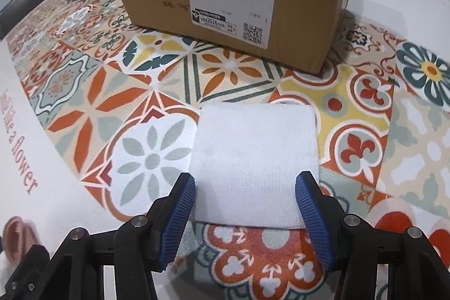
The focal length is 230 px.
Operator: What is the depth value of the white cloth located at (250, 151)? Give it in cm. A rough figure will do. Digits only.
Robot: 14
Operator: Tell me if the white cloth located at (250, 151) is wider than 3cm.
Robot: Yep
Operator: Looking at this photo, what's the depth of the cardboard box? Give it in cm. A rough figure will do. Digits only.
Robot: 14
